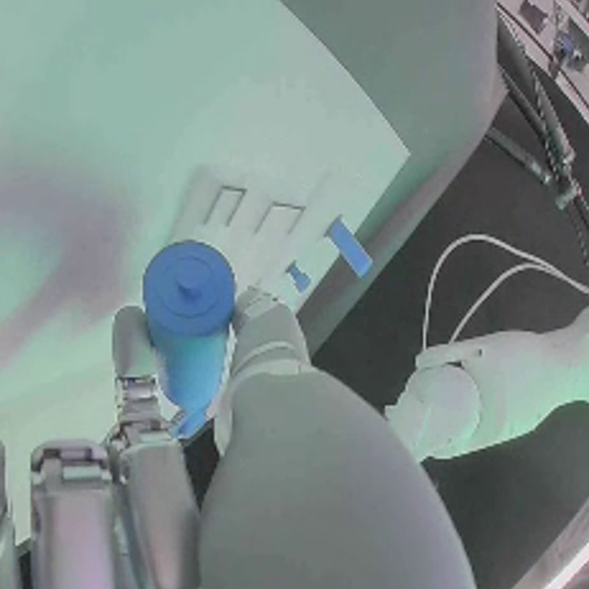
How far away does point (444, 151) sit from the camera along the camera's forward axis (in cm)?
49.3

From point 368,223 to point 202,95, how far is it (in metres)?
0.321

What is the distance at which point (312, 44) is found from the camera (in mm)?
153

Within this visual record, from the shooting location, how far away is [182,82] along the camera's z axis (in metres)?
0.113

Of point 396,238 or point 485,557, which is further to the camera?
point 485,557

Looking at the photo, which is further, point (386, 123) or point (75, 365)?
point (386, 123)

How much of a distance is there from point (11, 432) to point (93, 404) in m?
0.059

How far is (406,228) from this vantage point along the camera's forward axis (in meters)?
0.675

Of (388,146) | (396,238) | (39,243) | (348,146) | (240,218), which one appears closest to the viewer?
(39,243)

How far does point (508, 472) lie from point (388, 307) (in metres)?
0.559

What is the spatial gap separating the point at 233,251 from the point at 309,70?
84mm

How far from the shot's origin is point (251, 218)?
17.9cm

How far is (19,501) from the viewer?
7.09 inches

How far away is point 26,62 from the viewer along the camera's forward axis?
67mm

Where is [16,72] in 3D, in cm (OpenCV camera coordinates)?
(-6.6, -5.2, 6.6)

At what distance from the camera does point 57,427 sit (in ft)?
0.564

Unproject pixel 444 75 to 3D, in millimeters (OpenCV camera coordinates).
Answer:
(143, -167, 300)

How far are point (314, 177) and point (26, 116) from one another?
182 mm

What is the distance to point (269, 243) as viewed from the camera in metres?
0.201

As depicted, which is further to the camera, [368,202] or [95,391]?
[368,202]

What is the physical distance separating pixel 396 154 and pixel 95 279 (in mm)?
294

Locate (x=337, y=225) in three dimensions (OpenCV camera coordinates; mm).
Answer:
(37, -47, 297)

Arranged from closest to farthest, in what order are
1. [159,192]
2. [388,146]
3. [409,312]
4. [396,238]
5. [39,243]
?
[39,243] < [159,192] < [388,146] < [396,238] < [409,312]
